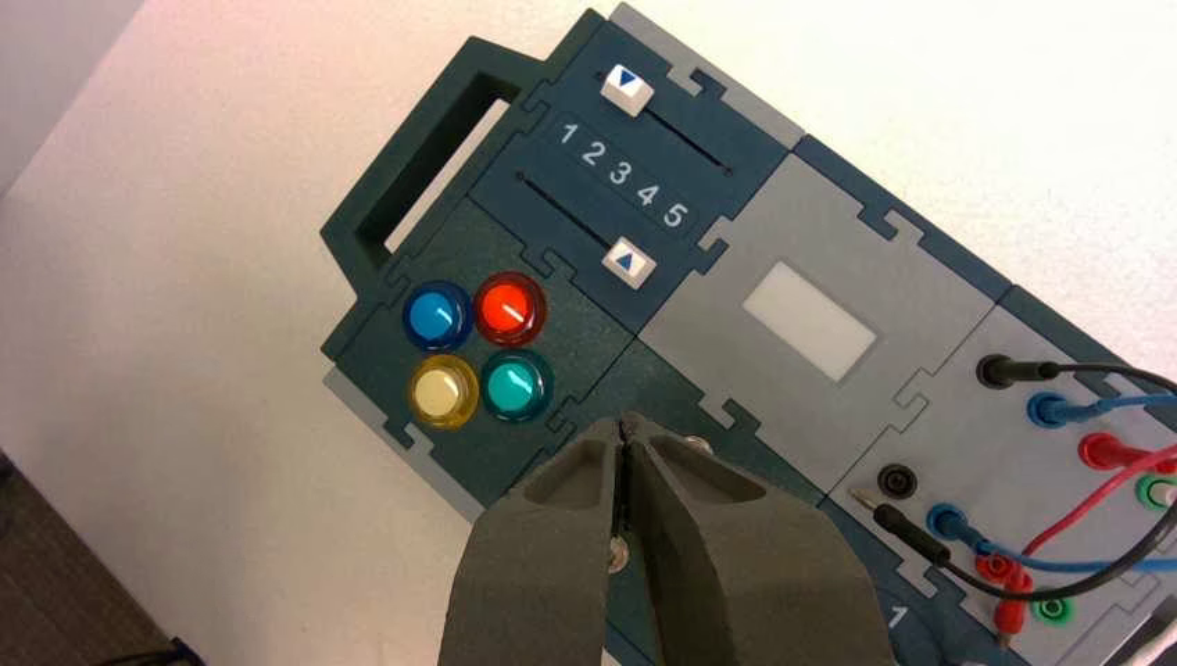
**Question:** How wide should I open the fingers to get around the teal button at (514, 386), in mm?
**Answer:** I'd estimate 30 mm.

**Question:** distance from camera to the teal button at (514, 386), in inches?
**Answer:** 9.9 in or so.

